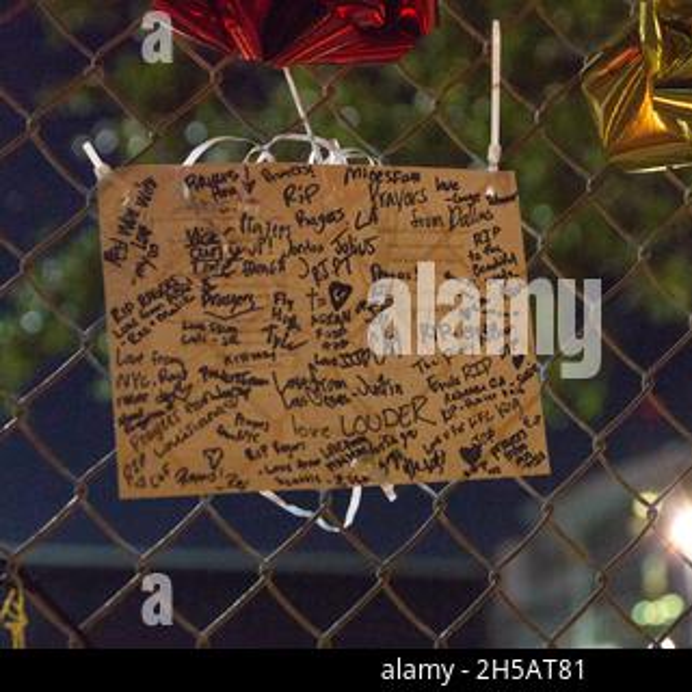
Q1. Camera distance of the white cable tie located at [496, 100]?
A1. Approx. 1.54 m.

